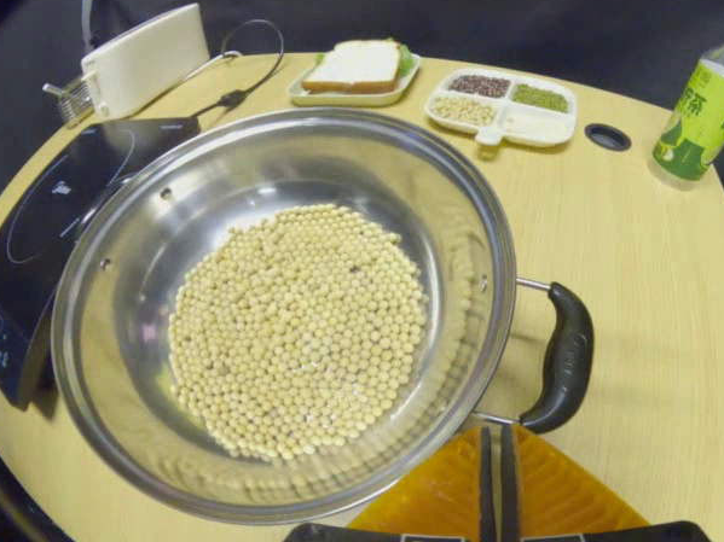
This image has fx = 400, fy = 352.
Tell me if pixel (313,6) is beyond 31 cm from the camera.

yes

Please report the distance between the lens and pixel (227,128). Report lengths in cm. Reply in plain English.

The camera sees pixel (227,128) at a depth of 26.3 cm.

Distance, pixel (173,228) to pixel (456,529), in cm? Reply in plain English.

The Euclidean distance from pixel (173,228) to pixel (456,529) measures 28.0 cm.

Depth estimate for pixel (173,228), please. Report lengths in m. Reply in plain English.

The estimated depth of pixel (173,228) from the camera is 0.274 m.

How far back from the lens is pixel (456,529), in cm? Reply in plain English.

The distance from the camera to pixel (456,529) is 7.5 cm.

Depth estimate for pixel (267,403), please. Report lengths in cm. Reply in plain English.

The estimated depth of pixel (267,403) from the camera is 20.8 cm.

